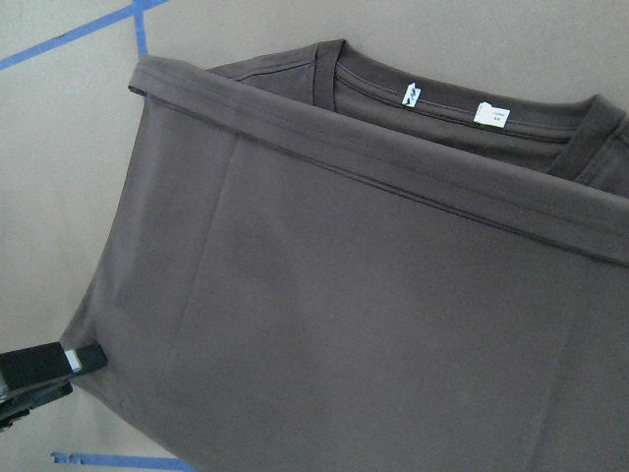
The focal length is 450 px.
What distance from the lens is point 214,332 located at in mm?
361

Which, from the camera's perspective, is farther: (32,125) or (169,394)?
(32,125)

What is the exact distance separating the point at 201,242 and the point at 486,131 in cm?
22.8

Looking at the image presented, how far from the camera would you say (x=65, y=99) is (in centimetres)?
42.4

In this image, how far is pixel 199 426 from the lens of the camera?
0.37 m

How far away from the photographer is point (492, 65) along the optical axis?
0.29 meters

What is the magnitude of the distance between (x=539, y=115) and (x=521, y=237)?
77mm

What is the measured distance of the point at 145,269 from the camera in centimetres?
38.8

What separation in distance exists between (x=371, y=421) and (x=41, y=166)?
378 mm

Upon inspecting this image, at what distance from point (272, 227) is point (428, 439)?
0.602ft

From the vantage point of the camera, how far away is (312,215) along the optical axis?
33.5cm

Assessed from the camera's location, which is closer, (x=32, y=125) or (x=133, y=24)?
(x=133, y=24)

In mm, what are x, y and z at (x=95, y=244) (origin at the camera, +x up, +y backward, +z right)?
(-9, -411, -199)

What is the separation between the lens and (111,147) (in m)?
0.41

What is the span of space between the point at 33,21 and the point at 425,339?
46.5 cm

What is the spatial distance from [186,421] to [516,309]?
26.8 cm

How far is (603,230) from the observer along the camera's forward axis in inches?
10.62

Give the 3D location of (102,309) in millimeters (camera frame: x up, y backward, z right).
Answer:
(-67, -404, -190)

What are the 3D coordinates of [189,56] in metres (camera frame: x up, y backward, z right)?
(0.147, -0.375, -0.104)

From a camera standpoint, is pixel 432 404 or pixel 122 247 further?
pixel 122 247

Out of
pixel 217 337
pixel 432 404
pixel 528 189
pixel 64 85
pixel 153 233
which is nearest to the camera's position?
pixel 528 189

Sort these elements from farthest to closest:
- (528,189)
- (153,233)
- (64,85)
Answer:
(64,85)
(153,233)
(528,189)

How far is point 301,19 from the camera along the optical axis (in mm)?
338
